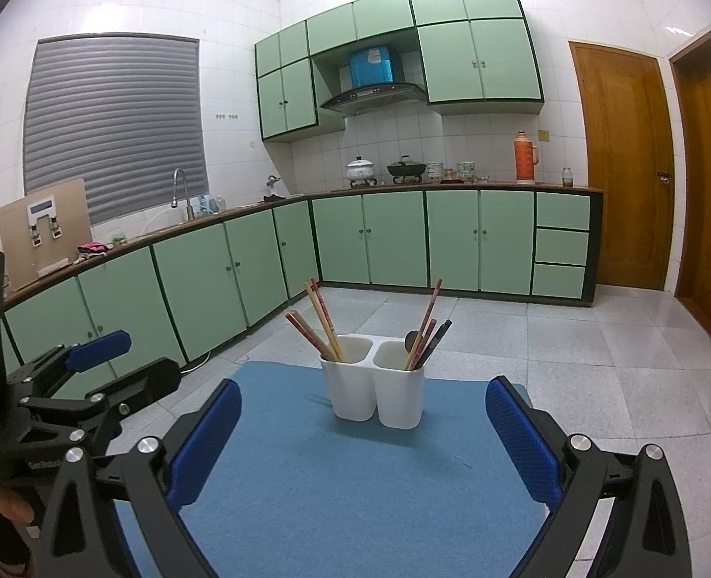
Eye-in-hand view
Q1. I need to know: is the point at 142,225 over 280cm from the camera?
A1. No

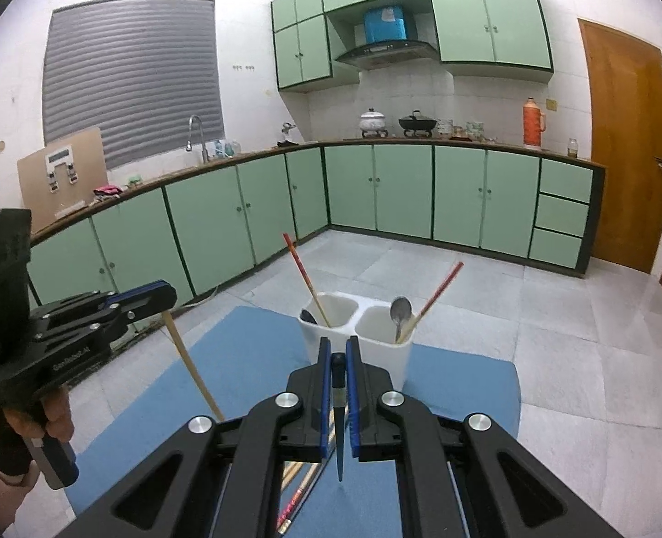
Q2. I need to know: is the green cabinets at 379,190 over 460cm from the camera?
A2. No

